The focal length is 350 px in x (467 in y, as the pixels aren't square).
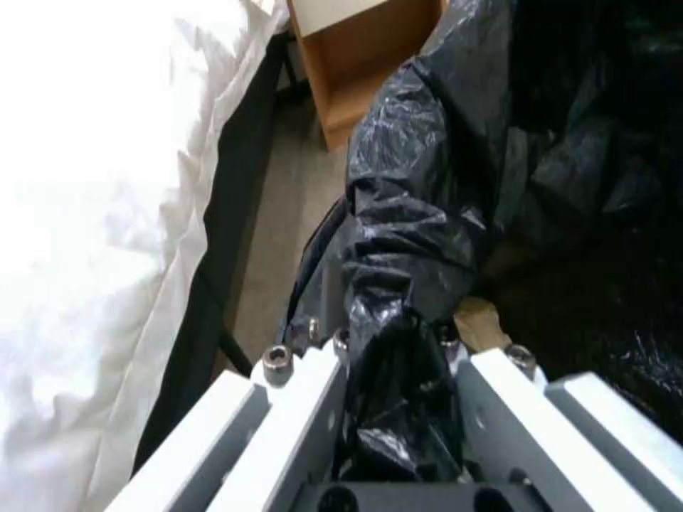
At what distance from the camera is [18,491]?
0.687 feet

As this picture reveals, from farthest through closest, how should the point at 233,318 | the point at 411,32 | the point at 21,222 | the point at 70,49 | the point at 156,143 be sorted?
the point at 411,32
the point at 233,318
the point at 156,143
the point at 70,49
the point at 21,222

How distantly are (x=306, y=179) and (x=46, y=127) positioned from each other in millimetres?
821

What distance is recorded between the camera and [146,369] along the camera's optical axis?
1.063ft

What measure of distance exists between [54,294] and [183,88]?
0.878 feet

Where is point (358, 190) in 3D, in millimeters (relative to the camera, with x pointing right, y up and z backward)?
(6, 17, -126)

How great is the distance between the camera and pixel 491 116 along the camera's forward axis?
13.0 cm

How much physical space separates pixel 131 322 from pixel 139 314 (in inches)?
0.39

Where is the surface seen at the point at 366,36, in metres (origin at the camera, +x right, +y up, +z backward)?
(0.087, 0.547, -1.164)

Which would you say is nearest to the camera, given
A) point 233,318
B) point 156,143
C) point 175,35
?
point 156,143

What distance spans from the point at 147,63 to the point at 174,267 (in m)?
0.18

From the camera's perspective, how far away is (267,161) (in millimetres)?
1203

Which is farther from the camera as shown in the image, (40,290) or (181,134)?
(181,134)

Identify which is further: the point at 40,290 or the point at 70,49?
the point at 70,49

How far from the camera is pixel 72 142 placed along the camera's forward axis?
279mm

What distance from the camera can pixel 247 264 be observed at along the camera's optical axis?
0.94m

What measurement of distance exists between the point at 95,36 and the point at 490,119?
1.236ft

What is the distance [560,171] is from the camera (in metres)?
0.18

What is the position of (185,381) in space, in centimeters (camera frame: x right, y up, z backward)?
(-20.0, -12.3, -44.5)

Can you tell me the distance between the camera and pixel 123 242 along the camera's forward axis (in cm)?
30.7

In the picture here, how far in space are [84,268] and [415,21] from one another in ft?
3.67

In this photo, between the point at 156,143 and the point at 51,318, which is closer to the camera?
the point at 51,318

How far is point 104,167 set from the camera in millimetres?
300
